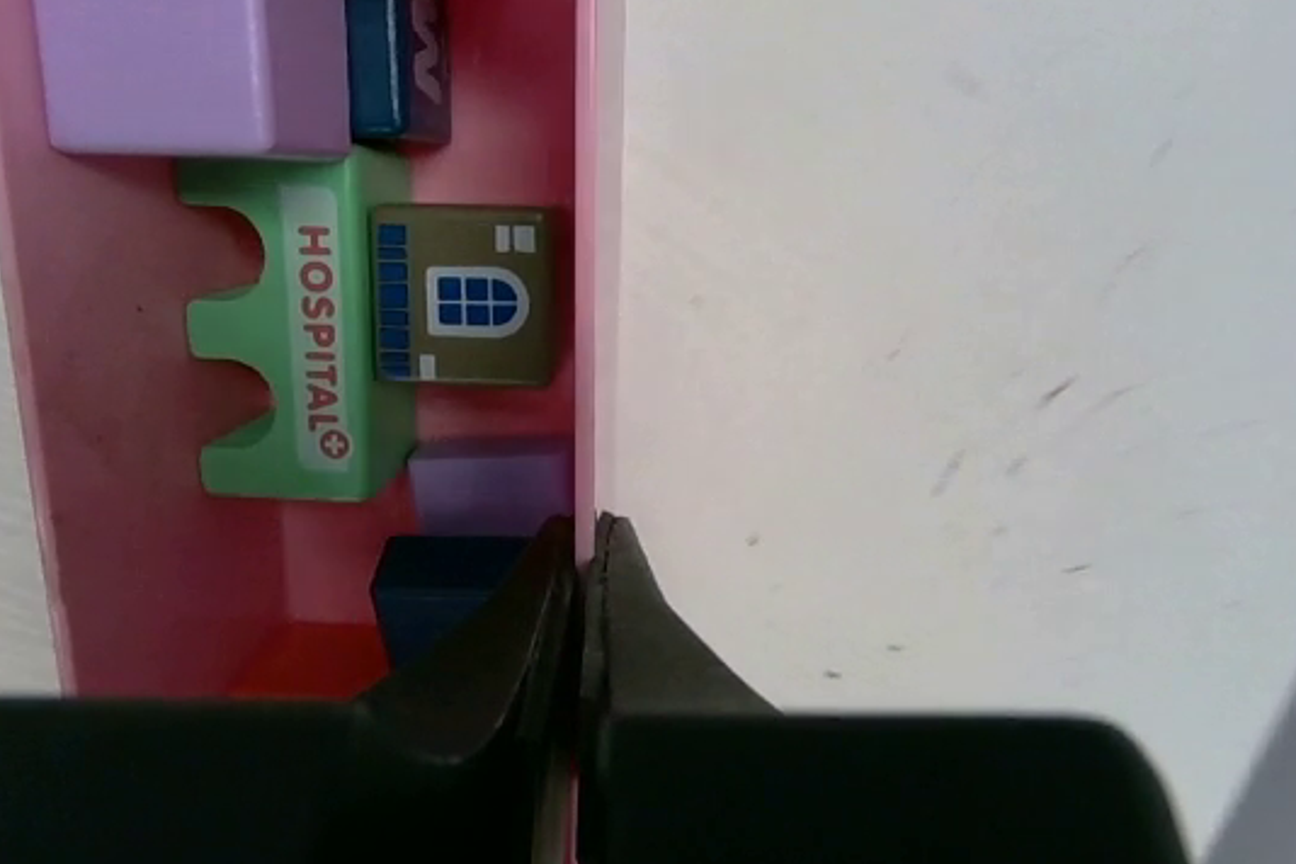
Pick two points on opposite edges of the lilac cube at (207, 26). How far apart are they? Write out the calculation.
Physical size ~ 3.8 cm
Opposite edges: (37, 26), (345, 26)
Size in the image = 345 - 37 = 308 px
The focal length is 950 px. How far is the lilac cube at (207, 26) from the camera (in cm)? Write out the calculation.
Depth = focal length * physical size / size in the image = 950 * 3.8 / 308 = 11.7 cm
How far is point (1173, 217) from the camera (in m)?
0.294
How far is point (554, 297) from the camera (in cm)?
15.0
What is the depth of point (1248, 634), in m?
0.342
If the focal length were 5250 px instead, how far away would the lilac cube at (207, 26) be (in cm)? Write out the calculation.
Depth = focal length * physical size / size in the image = 5250 * 3.8 / 308 = 64.8 cm
